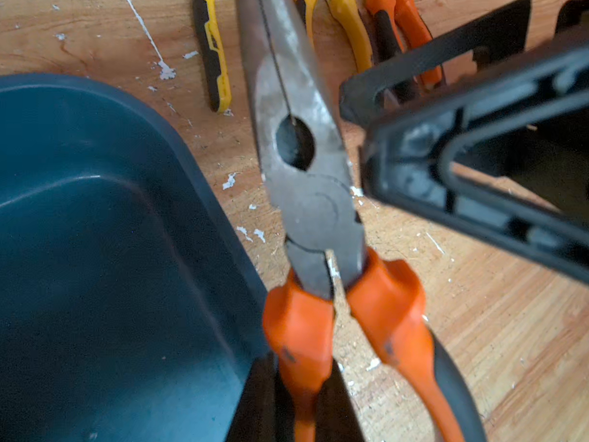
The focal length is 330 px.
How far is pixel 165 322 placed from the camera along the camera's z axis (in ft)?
0.554

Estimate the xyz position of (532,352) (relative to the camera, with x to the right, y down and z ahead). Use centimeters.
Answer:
(18.4, 9.4, 26.5)

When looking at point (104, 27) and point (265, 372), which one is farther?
point (104, 27)

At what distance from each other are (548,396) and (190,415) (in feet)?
0.861

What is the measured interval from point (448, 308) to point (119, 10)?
289mm

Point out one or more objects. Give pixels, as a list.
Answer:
- long-nosed orange-and-black-handled steel pliers [312,190]

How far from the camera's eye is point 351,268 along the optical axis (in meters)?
0.069

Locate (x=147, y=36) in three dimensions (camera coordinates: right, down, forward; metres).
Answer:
(-0.093, -0.110, 0.196)

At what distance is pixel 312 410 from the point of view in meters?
0.075

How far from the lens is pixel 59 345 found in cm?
15.2

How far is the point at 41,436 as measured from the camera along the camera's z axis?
0.144 meters

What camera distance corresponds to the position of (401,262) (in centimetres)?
7.4

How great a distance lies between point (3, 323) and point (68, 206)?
0.053 meters

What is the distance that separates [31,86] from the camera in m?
0.110

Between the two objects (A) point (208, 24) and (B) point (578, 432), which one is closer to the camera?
(A) point (208, 24)

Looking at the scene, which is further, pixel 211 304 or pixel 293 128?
pixel 211 304

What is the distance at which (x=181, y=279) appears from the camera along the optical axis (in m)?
0.175
